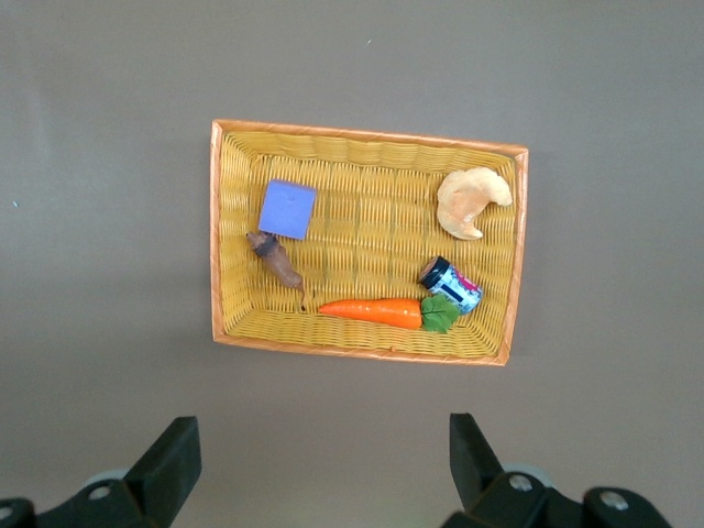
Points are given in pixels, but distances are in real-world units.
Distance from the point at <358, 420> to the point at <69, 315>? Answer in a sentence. From the point at <69, 315> to the point at <358, 420> it is 45.1 centimetres.
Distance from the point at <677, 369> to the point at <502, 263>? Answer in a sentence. From the point at <502, 263> to the point at <677, 369> it is 33.2 centimetres.
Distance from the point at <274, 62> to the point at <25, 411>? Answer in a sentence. From the point at <25, 411> to the point at <274, 62> it is 63.0 centimetres.
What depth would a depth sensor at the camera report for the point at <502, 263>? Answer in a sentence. In this image, the depth of the point at <502, 263> is roughly 56.1 centimetres.
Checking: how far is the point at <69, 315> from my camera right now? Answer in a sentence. The range from the camera to the point at <69, 315> is 61.5 centimetres.
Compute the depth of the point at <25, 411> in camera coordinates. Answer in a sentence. The distance between the camera and the point at <25, 411> comes out to 63.4 centimetres.
